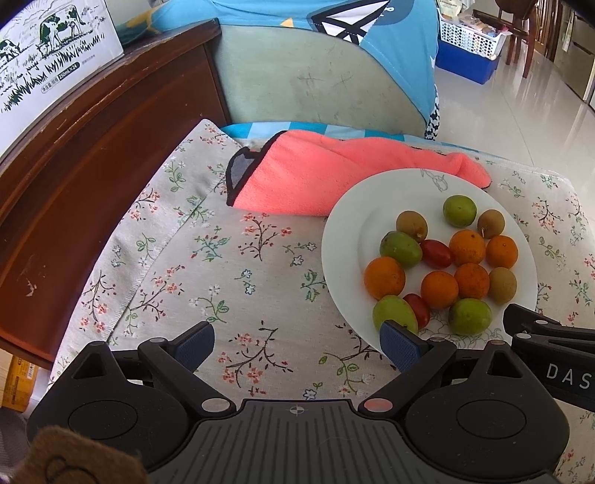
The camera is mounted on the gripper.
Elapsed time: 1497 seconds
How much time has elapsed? 1497 seconds
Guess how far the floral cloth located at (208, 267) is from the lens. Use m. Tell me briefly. It's 0.249m away.
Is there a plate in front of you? Yes, there is.
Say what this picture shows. A white plate of small green, orange, red and brownish fruits sits on a floral cloth beside a folded coral-pink cloth, with your black gripper in front.
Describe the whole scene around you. Your black gripper is open over a surface covered with a pale floral cloth, where a white plate holds an assortment of small colourful fruits. A coral-pink cloth lies behind the plate, and a dark reddish-brown wooden panel runs along the left. In the background there is a blue patterned fabric, a shiny tiled floor and a white basket on something blue.
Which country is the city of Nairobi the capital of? Nairobi is the capital of Kenya.
